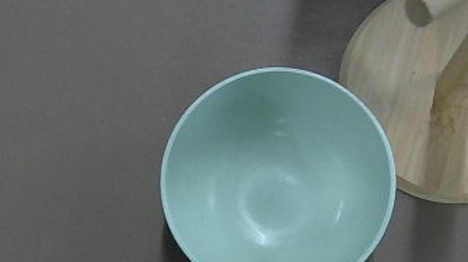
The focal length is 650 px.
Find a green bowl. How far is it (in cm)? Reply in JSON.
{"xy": [279, 182], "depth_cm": 41.8}
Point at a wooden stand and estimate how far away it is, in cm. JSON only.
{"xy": [450, 63], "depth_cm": 38.3}
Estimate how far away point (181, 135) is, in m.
0.38
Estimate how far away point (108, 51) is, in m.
0.45
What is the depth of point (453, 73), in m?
0.38
